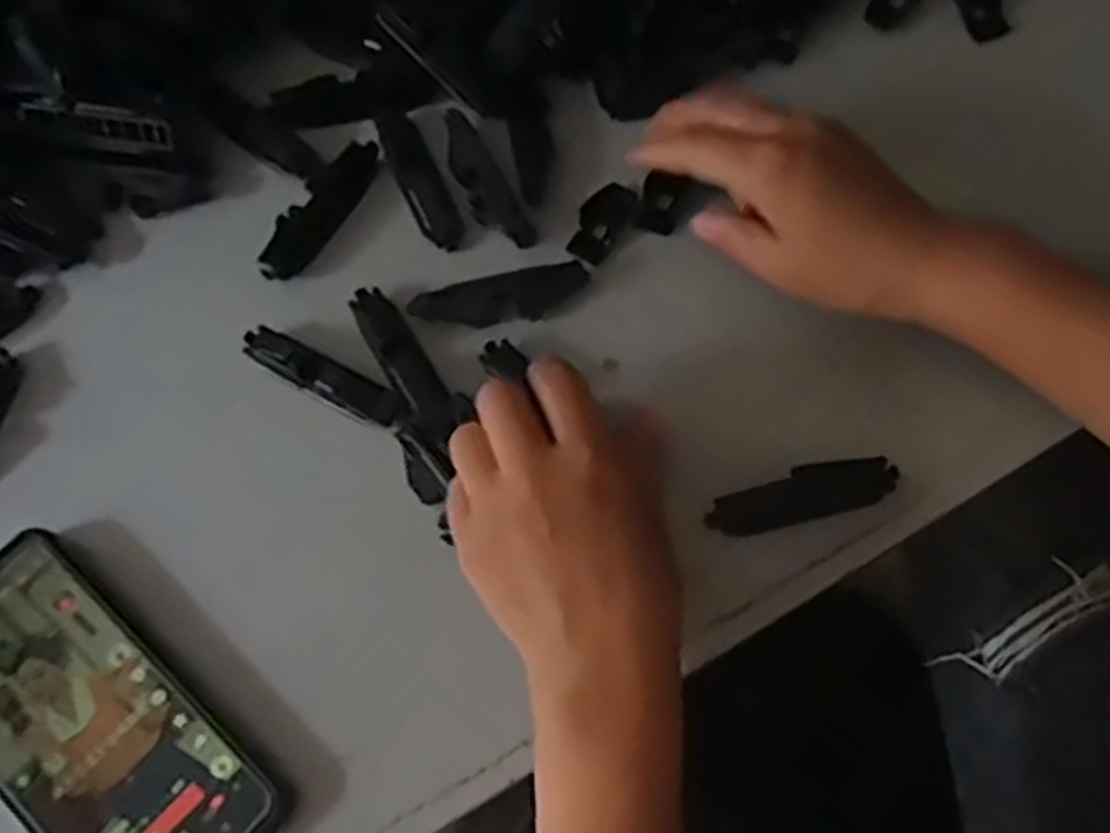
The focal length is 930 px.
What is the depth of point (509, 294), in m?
0.411
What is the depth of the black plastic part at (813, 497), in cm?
39.4
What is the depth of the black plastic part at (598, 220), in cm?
43.9
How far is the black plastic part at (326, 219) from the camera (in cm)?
43.8
